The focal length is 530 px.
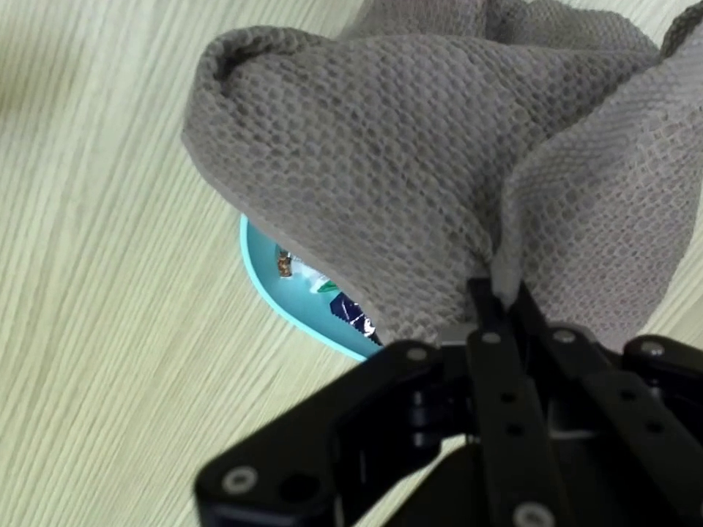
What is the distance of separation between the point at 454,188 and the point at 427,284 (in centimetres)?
3.0

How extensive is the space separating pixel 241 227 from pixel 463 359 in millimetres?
201

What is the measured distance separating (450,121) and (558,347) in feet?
0.24

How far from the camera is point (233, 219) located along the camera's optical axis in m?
0.33

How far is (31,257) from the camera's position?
341 mm

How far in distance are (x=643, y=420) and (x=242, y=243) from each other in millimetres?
245

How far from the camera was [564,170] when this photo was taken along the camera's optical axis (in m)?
0.15

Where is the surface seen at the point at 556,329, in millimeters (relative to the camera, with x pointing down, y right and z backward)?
(16, 50, -126)

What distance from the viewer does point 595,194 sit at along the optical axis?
0.15m

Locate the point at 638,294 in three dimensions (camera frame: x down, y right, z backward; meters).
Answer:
(0.010, 0.094, -0.167)

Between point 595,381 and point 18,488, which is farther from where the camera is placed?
point 18,488

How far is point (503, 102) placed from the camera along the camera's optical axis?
15.7 centimetres

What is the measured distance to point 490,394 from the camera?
95mm

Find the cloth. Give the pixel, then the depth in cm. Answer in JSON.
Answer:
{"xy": [395, 146], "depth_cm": 15.5}

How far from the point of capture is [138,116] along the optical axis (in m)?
0.31

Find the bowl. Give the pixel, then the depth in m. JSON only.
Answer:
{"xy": [288, 298], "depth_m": 0.320}

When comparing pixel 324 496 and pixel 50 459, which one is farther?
pixel 50 459

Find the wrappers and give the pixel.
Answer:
(349, 311)

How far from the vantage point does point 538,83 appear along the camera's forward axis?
0.519ft

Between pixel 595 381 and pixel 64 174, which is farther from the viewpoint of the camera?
pixel 64 174
